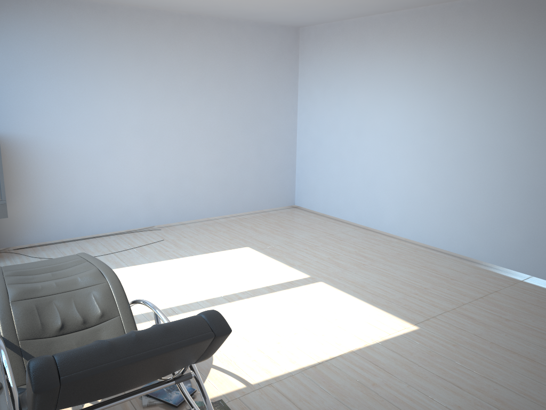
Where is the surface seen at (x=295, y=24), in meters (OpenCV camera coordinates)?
(0.35, -2.76, 7.25)

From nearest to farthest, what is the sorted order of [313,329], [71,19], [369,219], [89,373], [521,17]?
1. [89,373]
2. [313,329]
3. [521,17]
4. [71,19]
5. [369,219]

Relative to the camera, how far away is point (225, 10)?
6159 millimetres

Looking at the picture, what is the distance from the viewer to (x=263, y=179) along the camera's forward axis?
302 inches

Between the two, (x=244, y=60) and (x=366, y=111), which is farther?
(x=244, y=60)

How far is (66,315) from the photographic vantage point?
109 inches

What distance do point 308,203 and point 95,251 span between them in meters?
3.54

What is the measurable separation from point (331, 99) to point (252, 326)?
4301 mm

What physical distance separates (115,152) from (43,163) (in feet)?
2.86

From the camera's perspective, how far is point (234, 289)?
4639 millimetres

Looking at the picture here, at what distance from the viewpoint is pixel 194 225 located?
691 centimetres

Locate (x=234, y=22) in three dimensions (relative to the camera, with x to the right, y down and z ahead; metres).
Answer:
(-0.56, -2.65, 6.85)

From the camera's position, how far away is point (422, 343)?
366 centimetres

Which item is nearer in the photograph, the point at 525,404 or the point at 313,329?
the point at 525,404

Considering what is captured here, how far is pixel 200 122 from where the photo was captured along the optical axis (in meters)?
6.83

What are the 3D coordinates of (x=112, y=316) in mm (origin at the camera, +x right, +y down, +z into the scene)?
(-968, 675, 2858)

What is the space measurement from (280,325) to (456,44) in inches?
149

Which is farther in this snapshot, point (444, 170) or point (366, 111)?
point (366, 111)

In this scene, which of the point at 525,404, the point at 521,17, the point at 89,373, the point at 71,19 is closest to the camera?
the point at 89,373

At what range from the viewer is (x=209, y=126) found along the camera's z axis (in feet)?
22.7

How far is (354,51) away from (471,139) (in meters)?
2.20

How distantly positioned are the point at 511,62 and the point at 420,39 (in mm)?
1212

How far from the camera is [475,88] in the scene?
5.28 m
